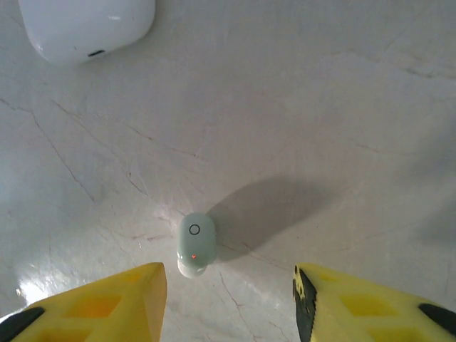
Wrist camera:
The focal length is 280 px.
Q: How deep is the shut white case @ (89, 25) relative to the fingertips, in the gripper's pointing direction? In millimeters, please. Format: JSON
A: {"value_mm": 54}
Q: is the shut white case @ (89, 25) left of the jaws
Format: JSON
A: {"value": true}
